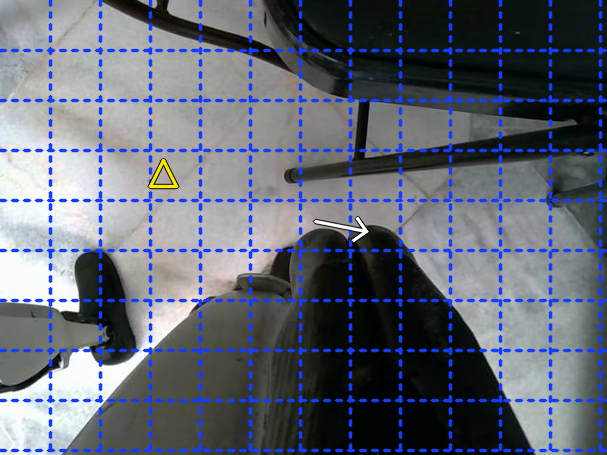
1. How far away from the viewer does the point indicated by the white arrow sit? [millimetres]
Approx. 91 millimeters
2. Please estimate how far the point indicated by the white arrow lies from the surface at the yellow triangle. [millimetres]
Approx. 588 millimeters
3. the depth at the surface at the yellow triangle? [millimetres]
Approx. 622 millimeters
